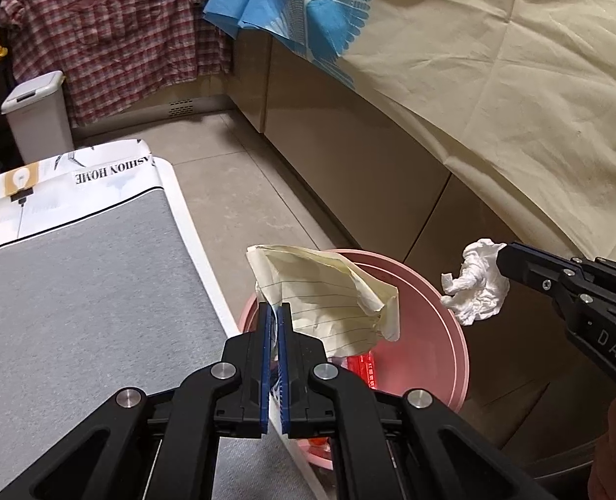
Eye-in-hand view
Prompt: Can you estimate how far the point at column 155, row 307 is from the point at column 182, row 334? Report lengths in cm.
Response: 3.5

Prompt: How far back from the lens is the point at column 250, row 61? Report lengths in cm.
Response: 79.3

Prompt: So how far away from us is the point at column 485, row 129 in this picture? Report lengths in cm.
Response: 25.7

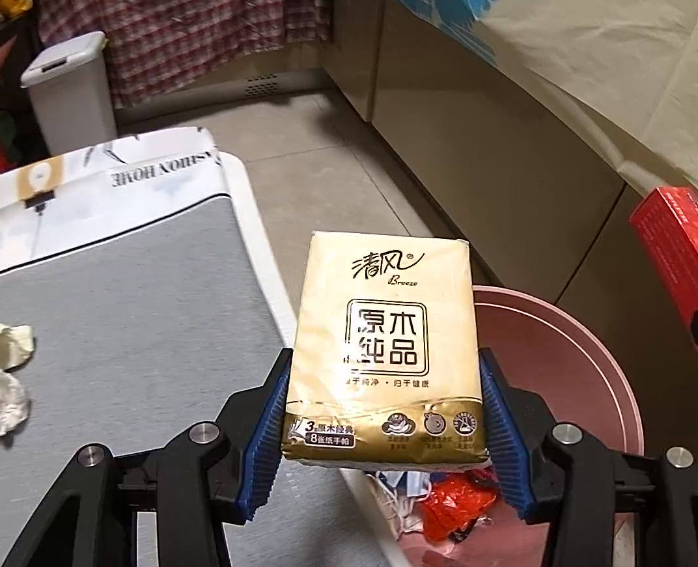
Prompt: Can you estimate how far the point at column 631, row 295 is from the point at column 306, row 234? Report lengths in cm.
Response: 58.1

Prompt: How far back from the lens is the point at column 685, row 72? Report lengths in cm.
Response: 17.9

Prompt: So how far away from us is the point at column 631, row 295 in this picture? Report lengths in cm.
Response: 34.4

